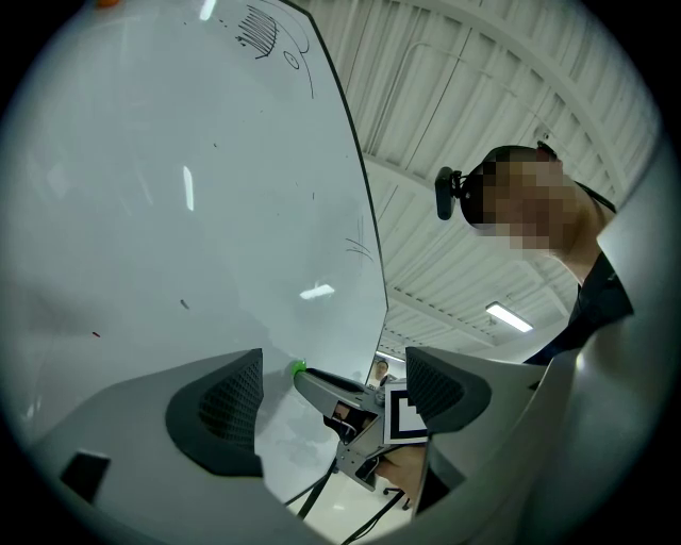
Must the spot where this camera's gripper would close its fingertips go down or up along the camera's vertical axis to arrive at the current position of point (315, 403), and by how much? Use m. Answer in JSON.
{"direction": "down", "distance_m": 0.116}

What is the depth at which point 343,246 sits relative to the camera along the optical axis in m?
0.340

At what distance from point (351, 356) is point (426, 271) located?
2.179 m

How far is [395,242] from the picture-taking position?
2.050 m

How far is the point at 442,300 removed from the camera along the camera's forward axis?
100.06 inches

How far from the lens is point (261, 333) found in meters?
0.170

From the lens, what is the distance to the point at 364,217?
44.3 cm

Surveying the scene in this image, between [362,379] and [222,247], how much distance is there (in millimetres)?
727

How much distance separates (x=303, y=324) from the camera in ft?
0.791

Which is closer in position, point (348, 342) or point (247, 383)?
point (247, 383)

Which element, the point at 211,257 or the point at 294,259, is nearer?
the point at 211,257

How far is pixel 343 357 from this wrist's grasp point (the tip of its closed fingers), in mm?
336

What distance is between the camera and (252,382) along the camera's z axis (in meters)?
0.067

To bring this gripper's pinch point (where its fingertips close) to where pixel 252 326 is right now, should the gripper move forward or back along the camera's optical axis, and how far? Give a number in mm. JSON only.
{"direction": "forward", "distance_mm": 50}

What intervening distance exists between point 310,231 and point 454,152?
1.648 metres

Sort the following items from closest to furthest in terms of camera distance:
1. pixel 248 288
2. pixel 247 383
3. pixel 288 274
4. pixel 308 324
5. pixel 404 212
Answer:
1. pixel 247 383
2. pixel 248 288
3. pixel 288 274
4. pixel 308 324
5. pixel 404 212

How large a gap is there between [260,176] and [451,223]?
1.963 m

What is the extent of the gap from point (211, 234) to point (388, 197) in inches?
71.33

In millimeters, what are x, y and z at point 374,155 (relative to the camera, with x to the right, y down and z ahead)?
(333, -1125, 1343)

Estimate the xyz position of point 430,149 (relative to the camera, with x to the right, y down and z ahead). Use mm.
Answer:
(804, -1085, 1107)

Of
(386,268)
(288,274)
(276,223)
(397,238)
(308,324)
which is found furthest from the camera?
(386,268)

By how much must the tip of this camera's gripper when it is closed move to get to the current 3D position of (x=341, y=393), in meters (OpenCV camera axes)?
(-0.006, 0.096, 0.060)

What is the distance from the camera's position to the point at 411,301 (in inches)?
109.59

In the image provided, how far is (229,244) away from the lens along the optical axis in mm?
132

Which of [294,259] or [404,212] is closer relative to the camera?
[294,259]

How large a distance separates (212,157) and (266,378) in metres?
0.252

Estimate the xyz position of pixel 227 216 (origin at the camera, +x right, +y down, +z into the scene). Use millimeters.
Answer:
(-104, -51, 126)
